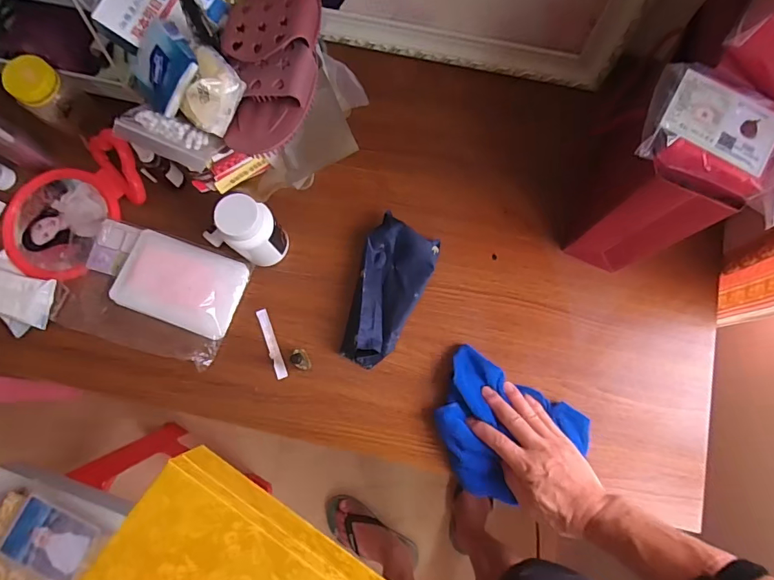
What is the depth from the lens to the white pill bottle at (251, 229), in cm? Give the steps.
Opposite edges: (217, 202), (286, 256)
True span across the line of sight ≈ 10.1 cm
Apparent span = √((286 − 217)² + (256 − 202)²) = 88 px
Focal length ≈ 450 px
Distance from the camera = focal length × true span / apparent span = 450 × 10.1 / 88 = 51.6 cm
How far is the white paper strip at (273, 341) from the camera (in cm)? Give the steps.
Opposite edges: (260, 309), (283, 379)
True span across the line of sight ≈ 9.1 cm
Apparent span = √((283 − 260)² + (379 − 309)²) = 74 px
Distance from the camera = focal length × true span / apparent span = 450 × 9.1 / 74 = 55.3 cm
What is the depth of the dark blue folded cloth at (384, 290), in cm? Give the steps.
Opposite edges: (413, 228), (348, 358)
True span across the line of sight ≈ 17.5 cm
Apparent span = √((413 − 348)² + (358 − 228)²) = 145 px
Distance from the camera = focal length × true span / apparent span = 450 × 17.5 / 145 = 54.3 cm
